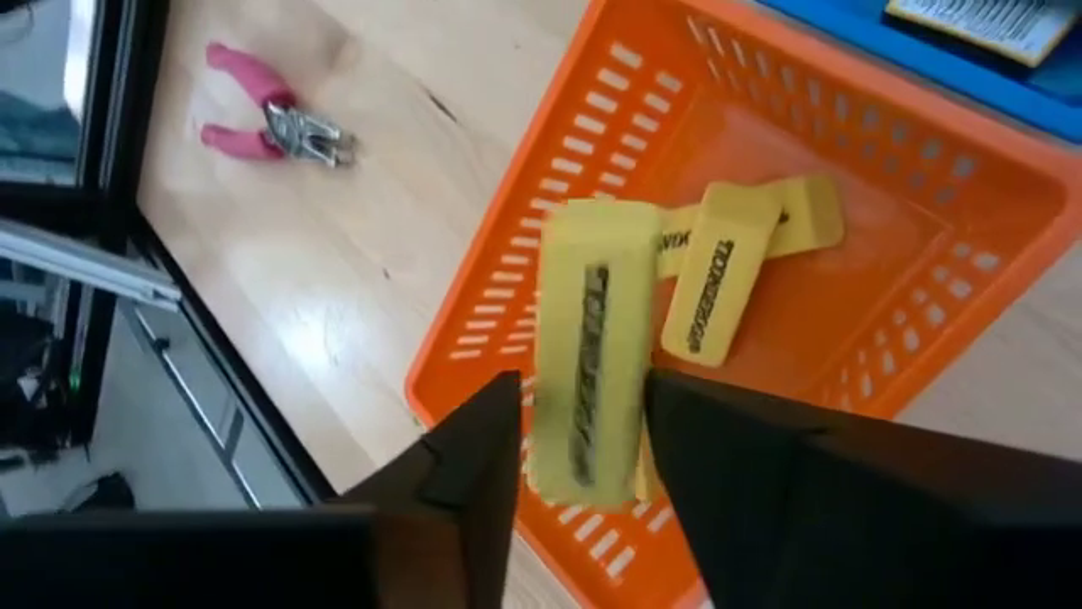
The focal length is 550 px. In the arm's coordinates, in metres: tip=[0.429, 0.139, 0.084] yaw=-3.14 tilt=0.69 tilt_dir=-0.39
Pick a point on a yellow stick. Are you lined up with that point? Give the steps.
Yellow stick: at (590, 373)
Spot straight below the gripper: (591, 395)
Offset right in the picture ≈ 0.003 m
Offset up in the picture ≈ 0.006 m
Picture right, in the arm's axes = (cos(yaw), sin(yaw)) = (cos(-3.14), sin(-3.14)) = (-1.000, -0.002)
Picture up, in the arm's axes = (-sin(yaw), cos(yaw)) = (0.002, -1.000)
Move = offset right × picture right + offset up × picture up = 0.003 × (-1.000, -0.002) + 0.006 × (0.002, -1.000) = (-0.003, -0.006) m
New position = tip + move = (0.429, 0.139) + (-0.003, -0.006) = (0.426, 0.133) m
Length of the move = √((-0.003)² + (-0.006)²) = 0.007 m
Lined up (within 0.02 m)? 0.007 < 0.02, so yes
